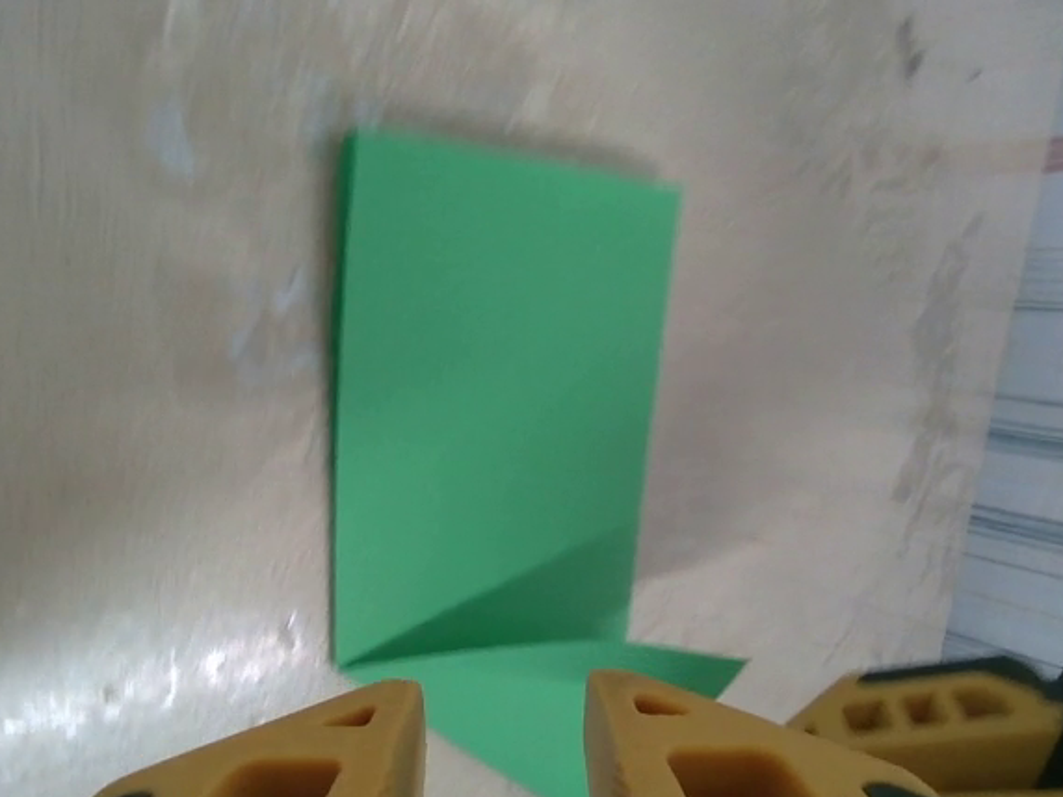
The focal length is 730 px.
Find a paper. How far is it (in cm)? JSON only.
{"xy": [497, 370], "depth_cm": 15.9}
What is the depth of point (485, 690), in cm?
17.4
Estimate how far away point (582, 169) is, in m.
0.166
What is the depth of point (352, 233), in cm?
12.7
